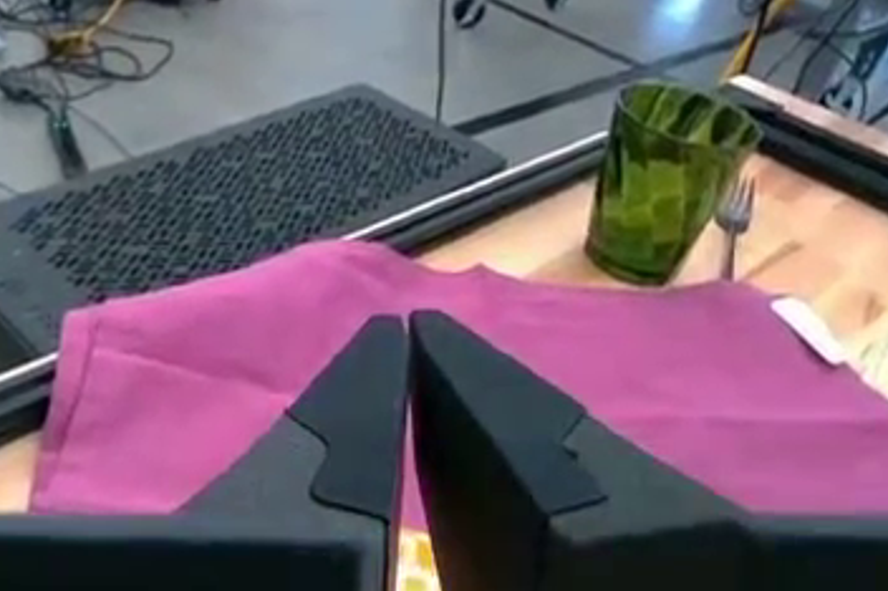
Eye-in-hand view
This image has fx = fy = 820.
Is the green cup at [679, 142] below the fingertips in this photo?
no
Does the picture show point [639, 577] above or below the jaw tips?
below
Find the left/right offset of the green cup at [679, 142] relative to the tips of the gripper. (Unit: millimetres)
199 mm to the right
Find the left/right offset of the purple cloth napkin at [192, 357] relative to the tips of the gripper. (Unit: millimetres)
85 mm to the left
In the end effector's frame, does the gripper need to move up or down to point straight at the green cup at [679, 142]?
down
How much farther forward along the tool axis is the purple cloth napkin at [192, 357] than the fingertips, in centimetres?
27.3 cm
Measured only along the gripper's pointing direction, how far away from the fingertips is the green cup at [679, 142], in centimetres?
39.2 cm
